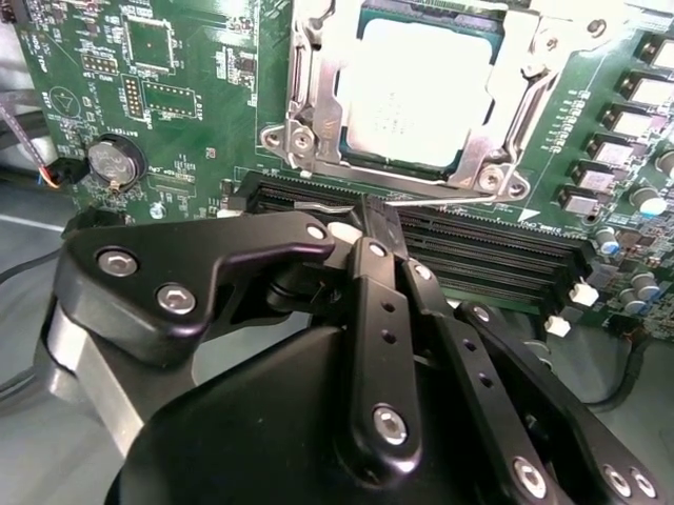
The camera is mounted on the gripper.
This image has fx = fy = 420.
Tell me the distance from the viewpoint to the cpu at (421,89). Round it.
13 cm
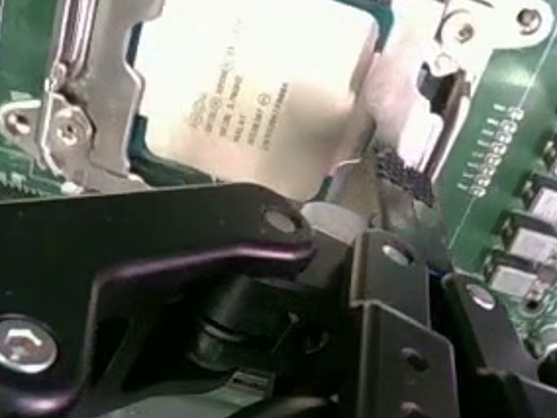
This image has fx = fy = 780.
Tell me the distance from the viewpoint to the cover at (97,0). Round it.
15 cm
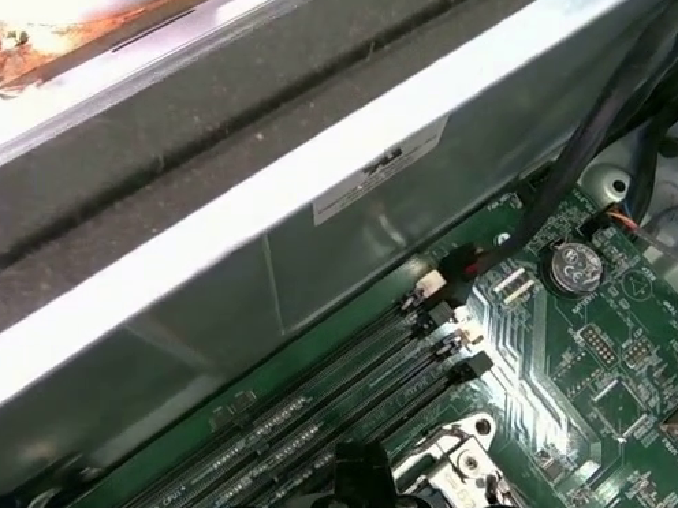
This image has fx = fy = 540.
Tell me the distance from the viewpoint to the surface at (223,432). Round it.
18 cm
